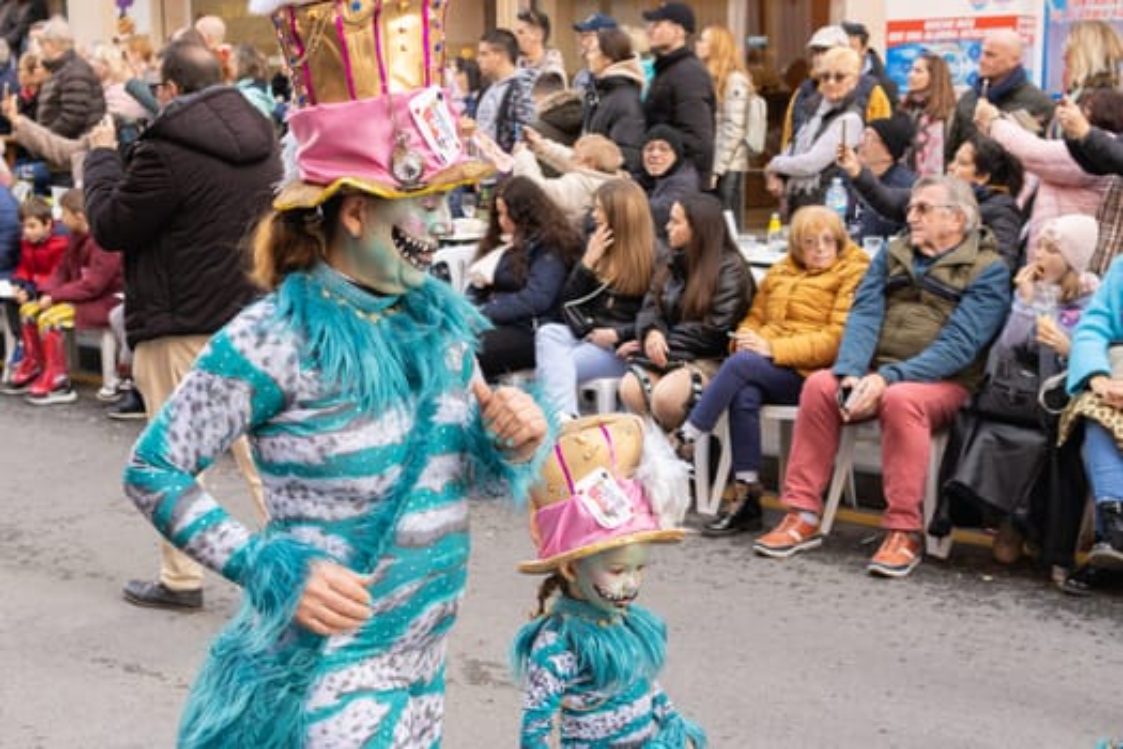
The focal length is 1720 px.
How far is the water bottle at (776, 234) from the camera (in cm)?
1016.4
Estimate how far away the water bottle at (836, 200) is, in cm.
994.5
